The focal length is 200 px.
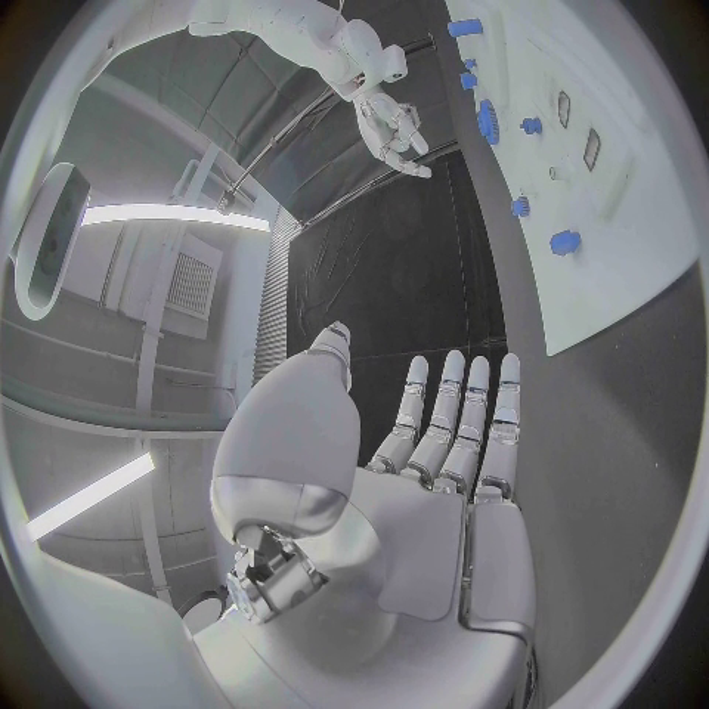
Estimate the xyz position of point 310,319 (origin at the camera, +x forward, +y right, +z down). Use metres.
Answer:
(1.336, -0.307, -0.204)

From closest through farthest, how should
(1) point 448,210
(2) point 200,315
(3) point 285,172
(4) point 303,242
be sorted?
(1) point 448,210, (3) point 285,172, (4) point 303,242, (2) point 200,315

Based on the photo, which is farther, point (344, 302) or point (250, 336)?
point (250, 336)

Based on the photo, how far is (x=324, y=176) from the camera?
3.683ft

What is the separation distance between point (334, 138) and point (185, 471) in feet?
10.27

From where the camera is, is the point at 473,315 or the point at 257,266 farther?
the point at 257,266

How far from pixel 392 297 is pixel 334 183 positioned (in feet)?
2.67

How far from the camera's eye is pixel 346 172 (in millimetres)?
1090

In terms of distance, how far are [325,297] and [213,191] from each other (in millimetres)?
2506

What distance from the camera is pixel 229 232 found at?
6.496ft

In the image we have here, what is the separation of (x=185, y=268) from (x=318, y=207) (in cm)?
171.0

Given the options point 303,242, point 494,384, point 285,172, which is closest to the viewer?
point 494,384

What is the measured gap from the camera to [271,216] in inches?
74.94

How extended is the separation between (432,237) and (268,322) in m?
1.52

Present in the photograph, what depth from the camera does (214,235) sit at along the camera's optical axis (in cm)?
193.2

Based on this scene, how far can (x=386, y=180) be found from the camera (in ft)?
3.20

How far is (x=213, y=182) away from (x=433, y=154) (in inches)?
114.76

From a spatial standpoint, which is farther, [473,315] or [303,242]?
[303,242]

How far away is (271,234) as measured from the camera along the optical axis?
6.413 feet

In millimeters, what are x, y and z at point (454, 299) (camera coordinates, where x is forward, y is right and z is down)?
(726, 385, -183)

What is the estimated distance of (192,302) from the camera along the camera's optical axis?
6.094 feet

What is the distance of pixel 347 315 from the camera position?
3.634 feet

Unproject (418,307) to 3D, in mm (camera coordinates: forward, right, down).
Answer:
(830, 267, -170)
